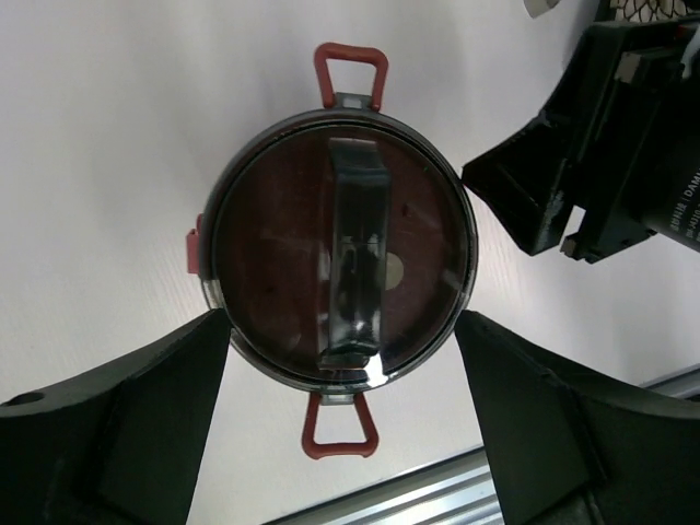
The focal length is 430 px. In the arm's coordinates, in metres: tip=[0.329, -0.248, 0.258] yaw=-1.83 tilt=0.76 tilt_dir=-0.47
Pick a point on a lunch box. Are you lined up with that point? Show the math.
Lunch box: pixel (275, 252)
Spot straight below the gripper: (332, 302)
Error right in the image ≈ -0.022 m
Error up in the image ≈ 0.018 m
Image right, in the arm's axes = (cos(yaw), sin(yaw)) = (cos(-1.83), sin(-1.83)) = (-0.256, -0.967)
Image up, in the arm's axes = (-sin(yaw), cos(yaw)) = (0.967, -0.256)
Move = error right · image right + error up · image up = -0.022 · (-0.256, -0.967) + 0.018 · (0.967, -0.256) = (0.023, 0.017) m
Target = tip + move = (0.329, -0.248) + (0.023, 0.017) = (0.352, -0.231) m
Length of the move = √(0.023² + 0.017²) = 0.029 m
Lined up (within 0.02 m)? 0.029 ≥ 0.02, so no
